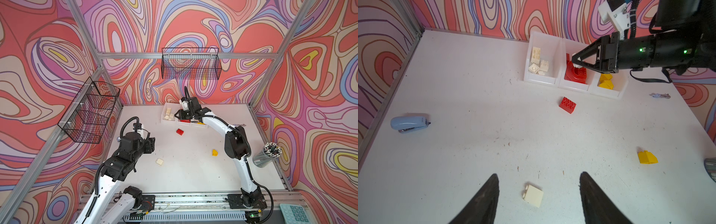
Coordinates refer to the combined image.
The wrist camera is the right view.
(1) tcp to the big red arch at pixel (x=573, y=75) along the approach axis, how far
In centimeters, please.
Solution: 39 centimeters
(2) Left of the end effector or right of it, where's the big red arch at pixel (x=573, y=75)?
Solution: right
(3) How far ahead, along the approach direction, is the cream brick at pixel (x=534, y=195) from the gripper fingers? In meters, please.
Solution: 0.11 meters
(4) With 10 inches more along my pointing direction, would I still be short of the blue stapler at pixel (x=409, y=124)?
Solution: no
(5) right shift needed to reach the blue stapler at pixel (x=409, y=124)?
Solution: no
